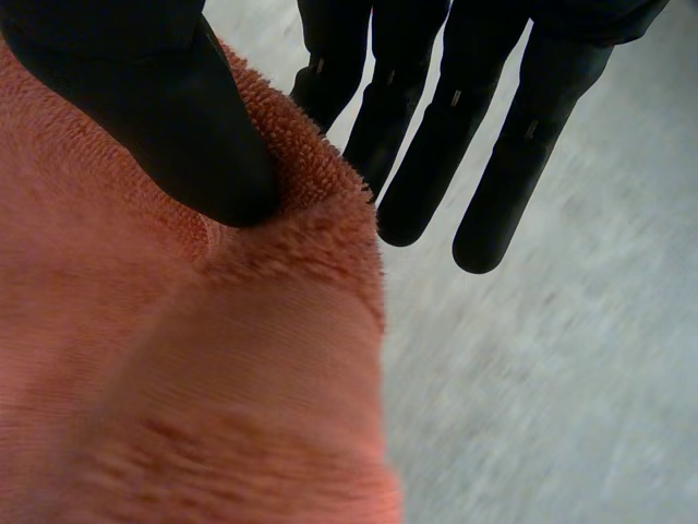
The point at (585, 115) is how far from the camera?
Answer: Approx. 65.6 cm
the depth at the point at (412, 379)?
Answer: Approx. 58.6 cm
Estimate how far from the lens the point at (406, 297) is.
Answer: Approx. 60.2 cm
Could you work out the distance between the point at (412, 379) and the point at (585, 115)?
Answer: Approx. 48.0 cm
